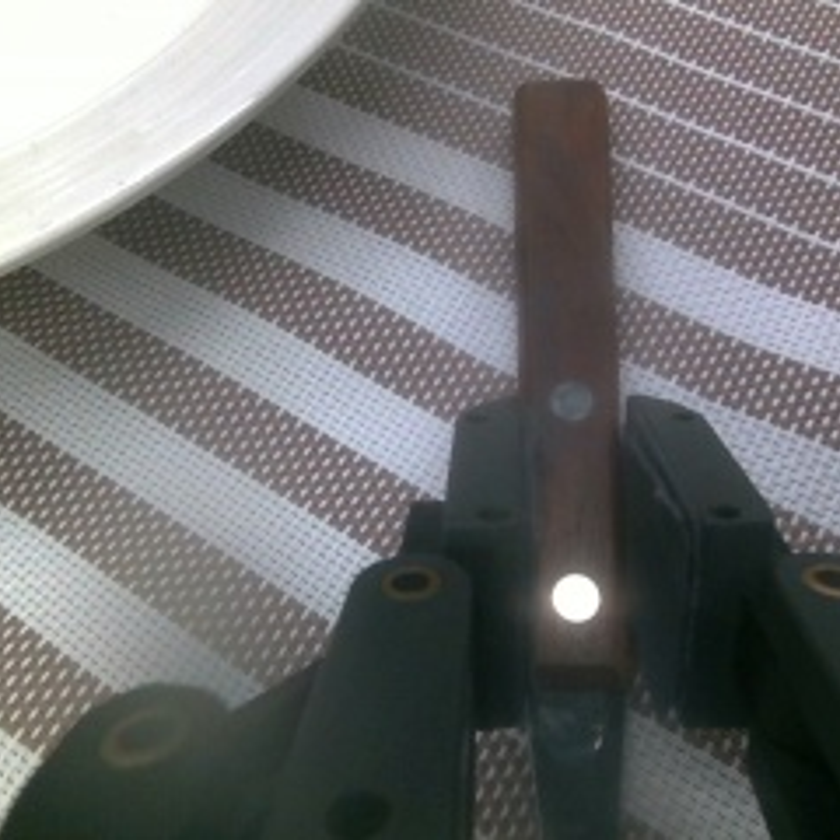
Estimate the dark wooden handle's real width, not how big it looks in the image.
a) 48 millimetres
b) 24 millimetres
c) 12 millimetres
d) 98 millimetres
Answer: c
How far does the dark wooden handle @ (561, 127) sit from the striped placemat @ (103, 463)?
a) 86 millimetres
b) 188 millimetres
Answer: a
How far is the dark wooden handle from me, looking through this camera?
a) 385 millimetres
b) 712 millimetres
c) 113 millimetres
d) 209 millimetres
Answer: c
